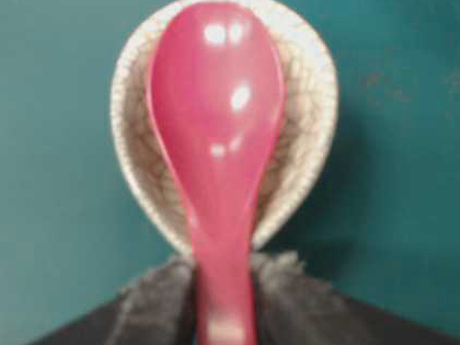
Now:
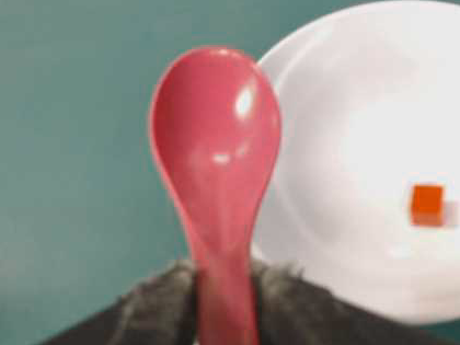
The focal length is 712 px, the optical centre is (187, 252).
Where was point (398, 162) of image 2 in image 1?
out of view
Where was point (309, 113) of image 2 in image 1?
out of view
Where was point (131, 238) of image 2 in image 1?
out of view
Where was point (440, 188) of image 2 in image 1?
out of view
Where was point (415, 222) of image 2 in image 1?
out of view
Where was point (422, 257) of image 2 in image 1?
out of view
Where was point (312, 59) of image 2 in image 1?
out of view
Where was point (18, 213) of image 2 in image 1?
out of view
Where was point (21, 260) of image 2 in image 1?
out of view
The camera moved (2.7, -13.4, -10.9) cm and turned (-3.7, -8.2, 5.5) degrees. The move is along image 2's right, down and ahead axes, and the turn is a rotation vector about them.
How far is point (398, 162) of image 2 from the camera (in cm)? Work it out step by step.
In image 1: out of view, so can't triangulate
Depth ≈ 34.3 cm
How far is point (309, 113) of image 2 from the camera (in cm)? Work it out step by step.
In image 1: out of view, so can't triangulate
Depth ≈ 34.9 cm
